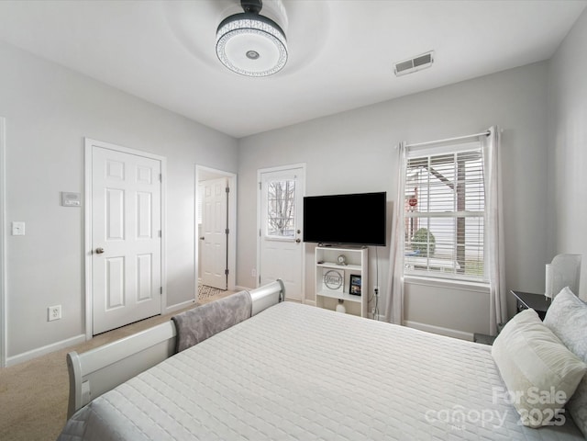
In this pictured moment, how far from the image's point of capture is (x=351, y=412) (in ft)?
3.08

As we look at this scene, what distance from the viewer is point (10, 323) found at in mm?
2100

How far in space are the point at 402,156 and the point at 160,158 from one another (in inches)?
121

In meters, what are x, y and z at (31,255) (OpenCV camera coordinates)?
(-2.39, 0.32, 2.21)

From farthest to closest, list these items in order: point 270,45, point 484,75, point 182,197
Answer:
point 182,197 > point 484,75 > point 270,45

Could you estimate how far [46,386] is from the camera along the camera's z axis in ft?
6.06

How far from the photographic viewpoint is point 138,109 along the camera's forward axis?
9.77ft

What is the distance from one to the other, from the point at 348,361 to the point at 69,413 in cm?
128

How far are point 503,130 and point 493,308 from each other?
1.77 metres

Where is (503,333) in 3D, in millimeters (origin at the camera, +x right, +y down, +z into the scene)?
(1098, 588, 1268)

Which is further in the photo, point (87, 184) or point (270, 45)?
point (87, 184)

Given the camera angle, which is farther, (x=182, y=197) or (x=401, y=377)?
(x=182, y=197)

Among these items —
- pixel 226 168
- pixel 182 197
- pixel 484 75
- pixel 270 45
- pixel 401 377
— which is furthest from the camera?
pixel 226 168

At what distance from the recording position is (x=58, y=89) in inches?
92.6

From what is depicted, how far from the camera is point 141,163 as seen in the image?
9.92 feet

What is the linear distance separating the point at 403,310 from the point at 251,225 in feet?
8.64

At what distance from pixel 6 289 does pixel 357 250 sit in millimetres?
3391

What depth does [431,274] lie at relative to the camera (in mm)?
2783

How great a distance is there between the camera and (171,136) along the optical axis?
132 inches

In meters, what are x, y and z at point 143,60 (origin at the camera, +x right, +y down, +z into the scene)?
(-1.41, -1.50, 2.27)

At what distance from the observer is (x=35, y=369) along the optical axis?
2.04 meters

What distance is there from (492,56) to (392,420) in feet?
9.73

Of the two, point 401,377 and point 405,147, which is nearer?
point 401,377
